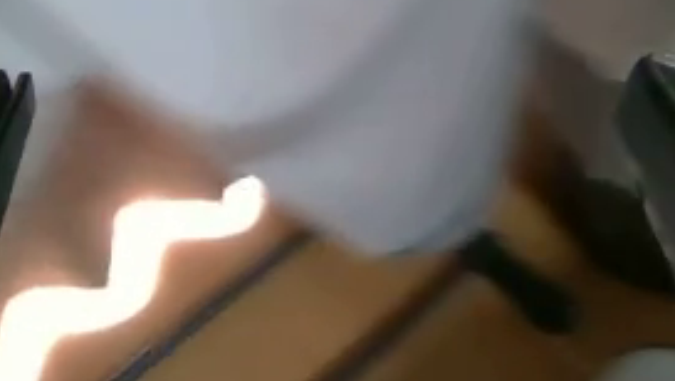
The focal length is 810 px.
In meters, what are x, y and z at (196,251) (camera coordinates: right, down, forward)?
(-0.183, 0.075, 1.034)

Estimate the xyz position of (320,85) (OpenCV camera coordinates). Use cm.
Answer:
(-1.2, -6.4, 48.0)

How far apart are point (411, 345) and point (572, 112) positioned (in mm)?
323

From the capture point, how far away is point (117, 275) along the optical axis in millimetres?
1000

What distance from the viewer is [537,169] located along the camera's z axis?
1.050m

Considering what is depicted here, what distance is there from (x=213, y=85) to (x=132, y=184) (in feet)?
1.554

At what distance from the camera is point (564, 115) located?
88.6 cm

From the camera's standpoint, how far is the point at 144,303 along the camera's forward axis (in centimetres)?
100.2

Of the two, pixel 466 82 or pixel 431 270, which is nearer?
pixel 466 82

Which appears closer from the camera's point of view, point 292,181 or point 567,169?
point 292,181

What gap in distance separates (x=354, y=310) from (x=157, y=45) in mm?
596

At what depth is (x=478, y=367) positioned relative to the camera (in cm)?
95.5

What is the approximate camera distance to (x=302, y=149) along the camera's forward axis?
0.540m

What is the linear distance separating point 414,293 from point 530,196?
20.4 cm

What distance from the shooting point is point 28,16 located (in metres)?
0.465

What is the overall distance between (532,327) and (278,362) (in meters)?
0.298

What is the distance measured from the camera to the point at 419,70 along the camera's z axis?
495 mm

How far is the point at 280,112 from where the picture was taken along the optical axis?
0.491 metres

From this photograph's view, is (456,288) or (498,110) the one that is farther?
(456,288)

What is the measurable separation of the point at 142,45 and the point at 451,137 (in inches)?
8.91

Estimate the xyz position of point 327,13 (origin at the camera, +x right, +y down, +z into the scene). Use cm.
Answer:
(-0.7, -10.0, 45.0)
